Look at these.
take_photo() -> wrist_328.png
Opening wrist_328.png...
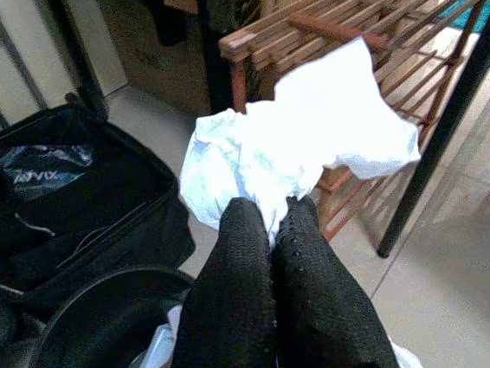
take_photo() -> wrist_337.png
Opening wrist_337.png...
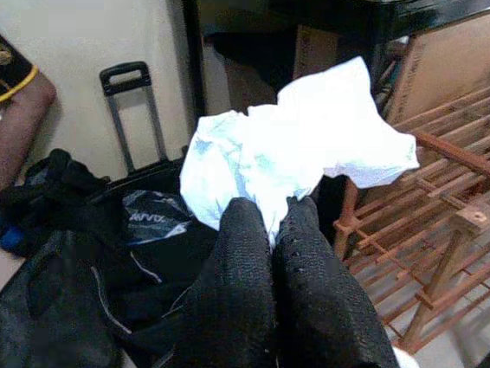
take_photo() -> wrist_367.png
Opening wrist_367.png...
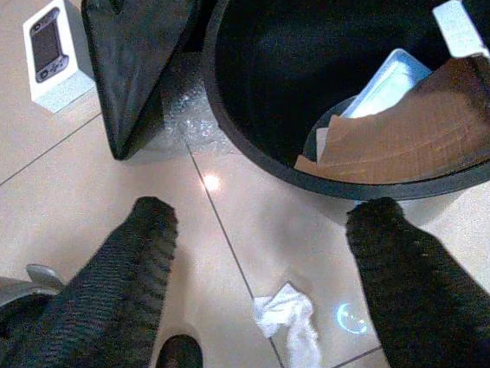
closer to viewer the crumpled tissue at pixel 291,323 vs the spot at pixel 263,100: spot at pixel 263,100
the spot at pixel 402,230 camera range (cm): 8.0
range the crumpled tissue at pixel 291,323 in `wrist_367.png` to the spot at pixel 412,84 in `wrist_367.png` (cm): 32.7
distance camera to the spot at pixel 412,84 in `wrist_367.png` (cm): 36.6
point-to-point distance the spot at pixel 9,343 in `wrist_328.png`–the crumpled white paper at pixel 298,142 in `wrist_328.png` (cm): 63.6
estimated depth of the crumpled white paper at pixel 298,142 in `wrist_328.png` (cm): 10.5
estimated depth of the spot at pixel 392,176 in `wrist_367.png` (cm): 31.3
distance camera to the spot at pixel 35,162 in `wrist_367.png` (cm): 70.4
